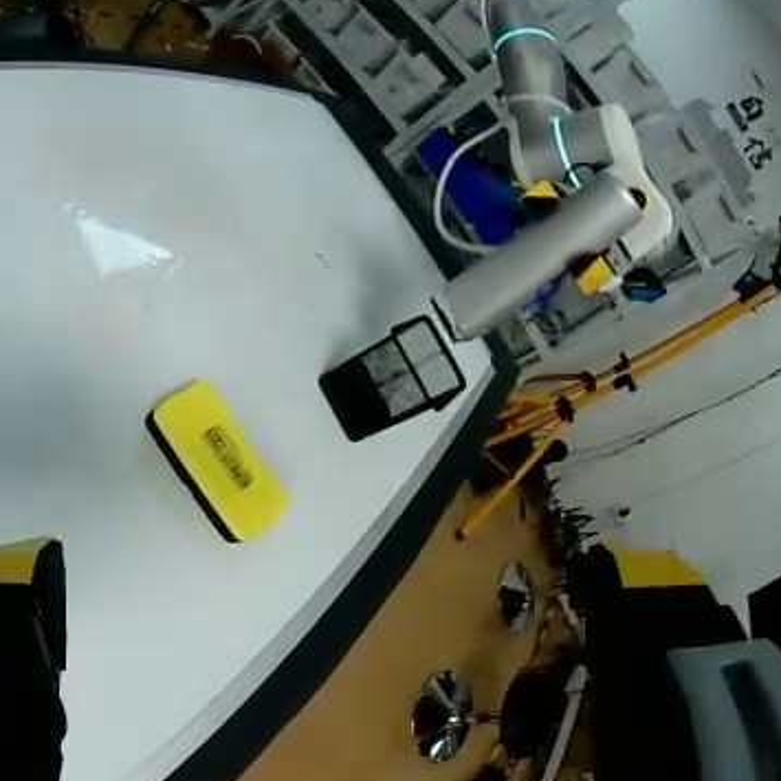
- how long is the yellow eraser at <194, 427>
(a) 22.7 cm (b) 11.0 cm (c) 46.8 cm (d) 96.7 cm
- b
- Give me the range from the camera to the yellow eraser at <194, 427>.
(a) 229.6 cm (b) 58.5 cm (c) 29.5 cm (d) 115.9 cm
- c
